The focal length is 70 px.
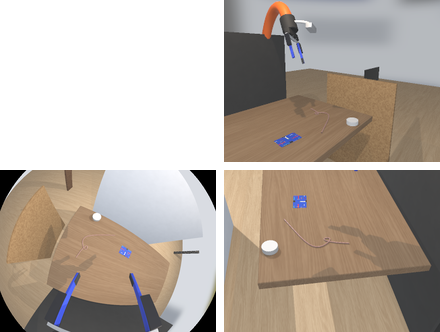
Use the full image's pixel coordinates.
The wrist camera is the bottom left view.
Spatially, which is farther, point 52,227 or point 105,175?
point 52,227

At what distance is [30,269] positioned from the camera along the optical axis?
0.68 metres

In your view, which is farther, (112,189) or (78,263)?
(112,189)

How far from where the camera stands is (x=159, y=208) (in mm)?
454

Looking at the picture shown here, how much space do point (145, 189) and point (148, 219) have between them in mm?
377

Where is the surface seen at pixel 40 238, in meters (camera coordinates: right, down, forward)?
(-0.658, -0.120, 0.468)

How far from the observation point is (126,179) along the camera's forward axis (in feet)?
1.07

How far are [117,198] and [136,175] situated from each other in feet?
1.07

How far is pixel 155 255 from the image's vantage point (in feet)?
1.85

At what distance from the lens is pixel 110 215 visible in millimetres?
913

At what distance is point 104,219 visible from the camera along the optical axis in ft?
1.39

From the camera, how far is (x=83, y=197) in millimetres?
1022

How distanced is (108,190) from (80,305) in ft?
3.40

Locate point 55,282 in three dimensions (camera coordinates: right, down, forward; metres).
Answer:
(-0.311, 0.187, 0.315)

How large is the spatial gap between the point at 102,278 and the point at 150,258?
17.42 inches

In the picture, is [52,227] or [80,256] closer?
[80,256]

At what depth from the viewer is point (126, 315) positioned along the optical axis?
18.28 inches
